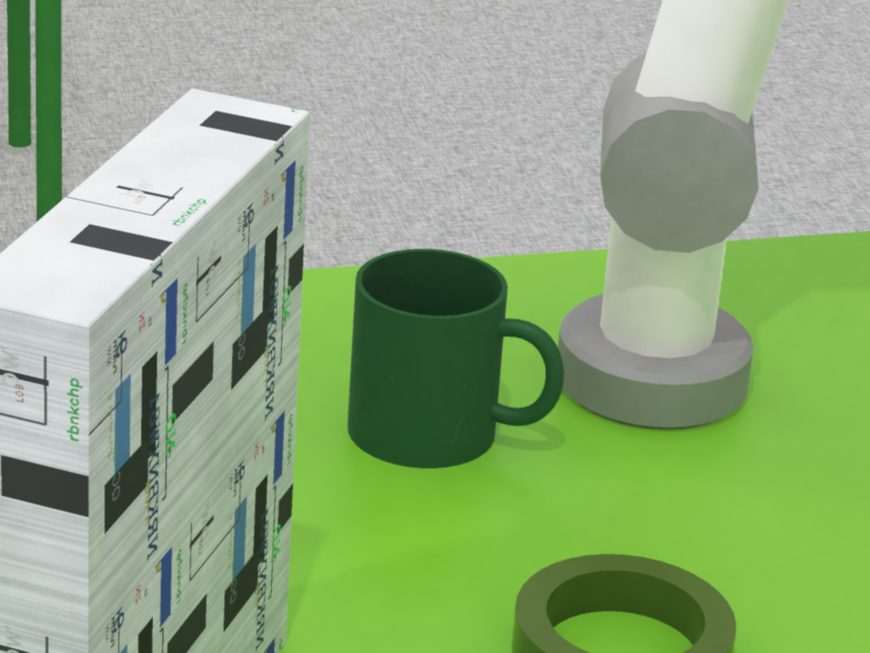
Question: how far away is pixel <828, 36> from the mug near <436, 360>
Answer in meters. Number only.
Answer: 2.52

Question: Depth estimate for the mug near <436, 360>, please. Answer in meters. Number only.
Answer: 1.38

Question: how far away is pixel <596, 214> from the camera in this shot
Answer in meters. Number only.
Answer: 3.22

Question: Is it pixel <483, 309> or pixel <245, 465> that's farther from the camera?
Answer: pixel <483, 309>

Question: Seen from the camera, which is farther off, pixel <828, 36> or pixel <600, 353>?
Answer: pixel <828, 36>

Question: the depth at pixel <348, 395>, in meters? Number only.
Answer: 1.47

Question: Distance, pixel <348, 395> to pixel <234, 206>, in meters? Number only.
Answer: 0.42

Question: Estimate the distance from the camera to pixel <234, 206>. Answer in meters. Number only.
Answer: 1.06

